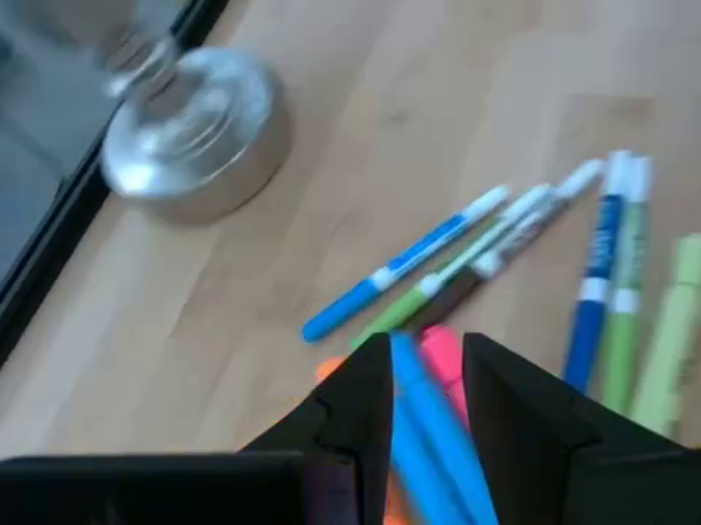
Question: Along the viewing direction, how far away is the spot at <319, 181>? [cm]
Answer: Relative to the camera, the spot at <319, 181> sits at a depth of 31.1 centimeters.

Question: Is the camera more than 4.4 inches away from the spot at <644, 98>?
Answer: yes

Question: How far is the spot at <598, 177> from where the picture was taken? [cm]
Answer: Measured from the camera, the spot at <598, 177> is 25.1 centimeters away.

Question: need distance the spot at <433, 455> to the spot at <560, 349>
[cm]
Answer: The distance separating the spot at <433, 455> and the spot at <560, 349> is roughly 7.9 centimeters.

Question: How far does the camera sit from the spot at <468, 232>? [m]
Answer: Along the camera's viewing axis, the spot at <468, 232> is 0.259 meters out.

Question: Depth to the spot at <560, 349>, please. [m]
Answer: The distance from the camera to the spot at <560, 349> is 0.221 meters.

